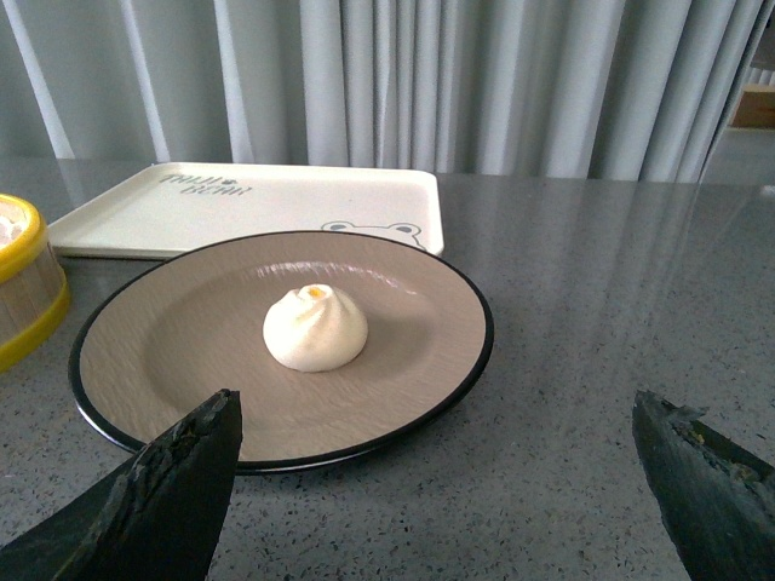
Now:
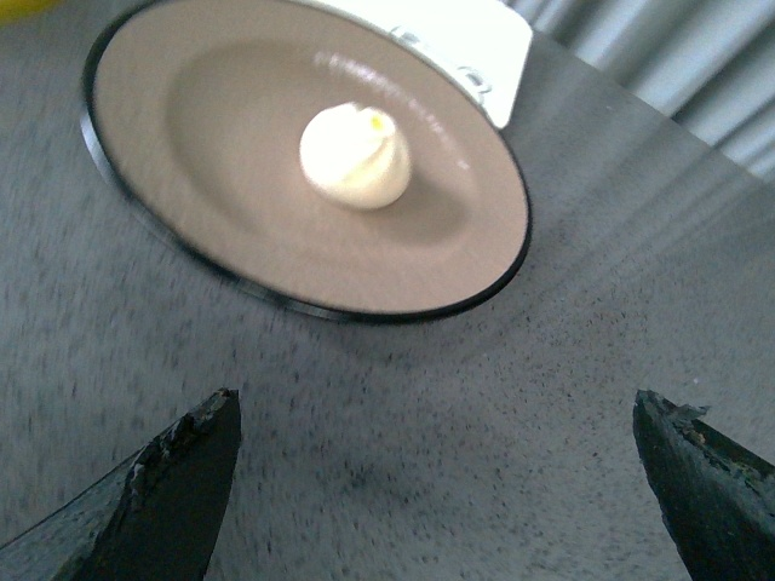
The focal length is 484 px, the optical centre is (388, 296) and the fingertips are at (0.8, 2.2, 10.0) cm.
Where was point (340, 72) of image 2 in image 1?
[282, 274]
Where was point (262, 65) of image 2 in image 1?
[216, 299]
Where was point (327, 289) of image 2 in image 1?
[320, 443]
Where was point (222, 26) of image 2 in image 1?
[174, 284]
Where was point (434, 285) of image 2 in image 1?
[418, 396]
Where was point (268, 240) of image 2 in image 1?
[260, 428]
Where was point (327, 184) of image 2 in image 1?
[297, 360]
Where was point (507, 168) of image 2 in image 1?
[449, 276]
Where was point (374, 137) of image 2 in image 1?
[317, 304]
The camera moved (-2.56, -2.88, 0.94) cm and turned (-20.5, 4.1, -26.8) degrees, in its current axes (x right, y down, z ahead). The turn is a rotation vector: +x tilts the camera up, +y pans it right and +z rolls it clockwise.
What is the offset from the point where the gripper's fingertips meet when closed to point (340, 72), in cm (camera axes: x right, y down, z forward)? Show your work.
Same point in image 1: (282, 274)
Lens distortion: small
With the camera's turn undone = (282, 274) rotated by (20.5, -4.1, 26.8) degrees = (300, 32)
Parallax in x = 300 - 340 = -40 px
Pixels from centre = 300 - 388 = -88 px
Depth = (focal length * move right - pixels from centre * move ahead) / parallax = (484 * (-2.56) - (-88) * 0.94) / (-40) = (-1239.04 - (-82.72)) / (-40) = -1156.32 / (-40) = 28.9 cm
Right of the camera ≈ -2.9 cm
Down from the camera ≈ -13.6 cm
From the fingertips = (right, down, depth) - fingertips = (-2.9, -13.6, 28.9) - (0.8, 2.2, 10.0) = (-3.7, -15.8, 18.9) cm
Would closing now pinch that exact spot? no
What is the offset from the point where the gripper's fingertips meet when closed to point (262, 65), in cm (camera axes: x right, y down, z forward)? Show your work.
Same point in image 1: (216, 299)
Lens distortion: small
With the camera's turn undone = (216, 299) rotated by (20.5, -4.1, 26.8) degrees = (221, 22)
Parallax in y = 22 - 65 = -43 px
Pixels from centre = 22 - 296 = -274 px
Depth = (focal length * move down - pixels from centre * move ahead) / parallax = (484 * (-2.88) - (-274) * 0.94) / (-43) = (-1393.92 - (-257.56)) / (-43) = -1136.36 / (-43) = 26.4 cm
Right of the camera ≈ -6.9 cm
Down from the camera ≈ -12.7 cm
From the fingertips = (right, down, depth) - fingertips = (-6.9, -12.7, 26.4) - (0.8, 2.2, 10.0) = (-7.7, -14.9, 16.4) cm
Would closing now pinch that exact spot? no
